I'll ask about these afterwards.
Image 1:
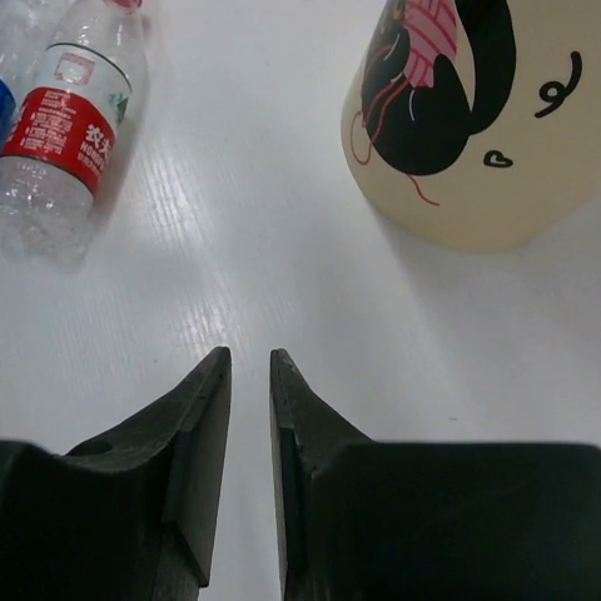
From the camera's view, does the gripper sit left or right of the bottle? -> right
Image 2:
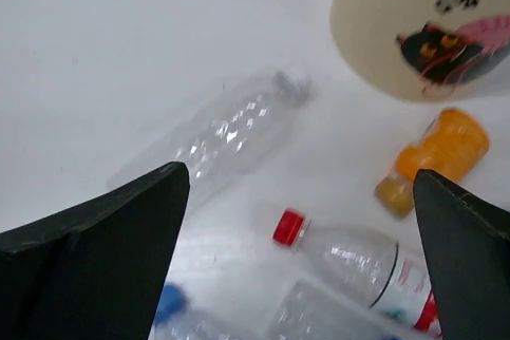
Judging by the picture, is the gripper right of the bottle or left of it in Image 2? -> left
